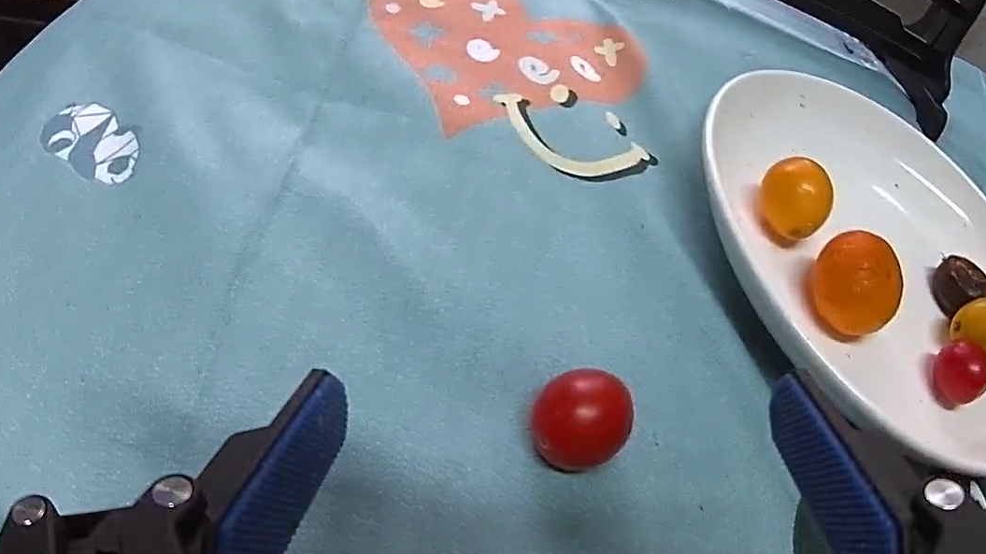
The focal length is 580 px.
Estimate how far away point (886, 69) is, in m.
0.51
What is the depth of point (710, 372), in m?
0.20
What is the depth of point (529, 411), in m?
0.17
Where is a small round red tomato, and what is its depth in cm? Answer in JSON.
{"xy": [582, 419], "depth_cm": 15.3}
